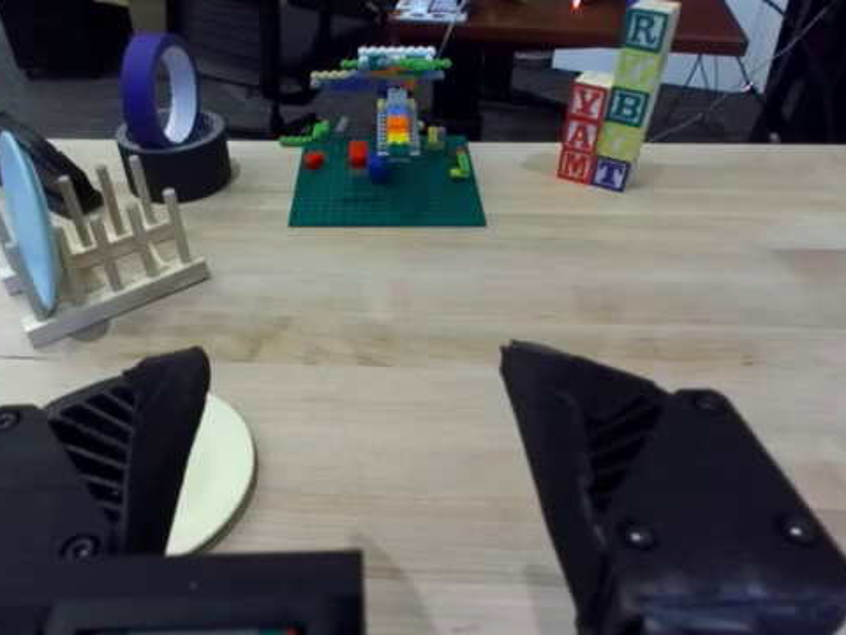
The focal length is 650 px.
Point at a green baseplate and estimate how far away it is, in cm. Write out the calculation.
Pixel: (420, 200)
Edge pixels: (296, 181), (474, 181)
Size in the image = 474 − 296 = 178 px
Physical size ≈ 15.8 cm
Depth = focal length × physical size ÷ size in the image = 650 × 15.8 ÷ 178 = 57.7 cm
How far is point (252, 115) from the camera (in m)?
2.309
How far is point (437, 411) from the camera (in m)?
0.373
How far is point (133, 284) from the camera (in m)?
0.444
